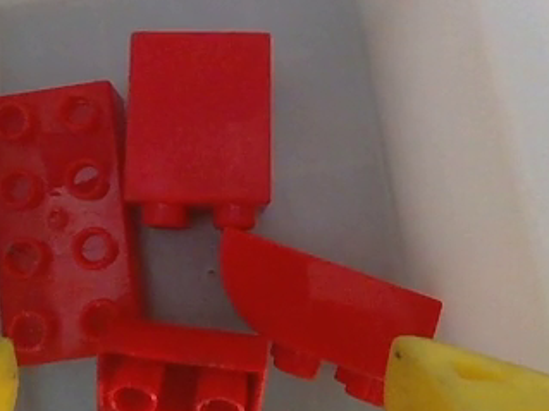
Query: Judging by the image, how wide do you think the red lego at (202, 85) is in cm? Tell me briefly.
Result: The real-world width of the red lego at (202, 85) is close to 3.1 centimeters.
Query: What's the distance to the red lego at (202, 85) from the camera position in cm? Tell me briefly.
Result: Relative to the camera, the red lego at (202, 85) sits at a depth of 14.8 centimeters.
